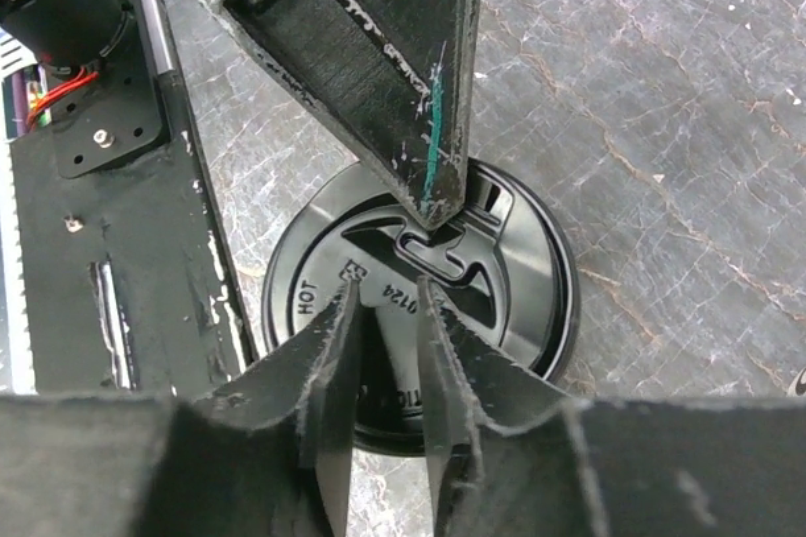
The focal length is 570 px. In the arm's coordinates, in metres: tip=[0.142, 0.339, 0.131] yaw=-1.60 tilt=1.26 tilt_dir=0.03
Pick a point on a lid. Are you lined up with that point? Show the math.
Lid: pixel (496, 257)
Where the gripper would land if lowered straight down: (391, 297)
Gap right in the picture ≈ 0.029 m
Gap up in the picture ≈ 0.010 m
Picture right, in the arm's axes = (cos(yaw), sin(yaw)) = (cos(-1.60), sin(-1.60)) = (-0.029, -1.000)
Picture up, in the arm's axes = (-sin(yaw), cos(yaw)) = (1.000, -0.029)
Move = gap right · picture right + gap up · picture up = 0.029 · (-0.029, -1.000) + 0.010 · (1.000, -0.029) = (0.009, -0.029) m
Goal = tip + move = (0.142, 0.339) + (0.009, -0.029) = (0.151, 0.310) m
Distance to move = √(0.009² + (-0.029)²) = 0.030 m
Lined up (within 0.02 m)? 0.030 ≥ 0.02, so no
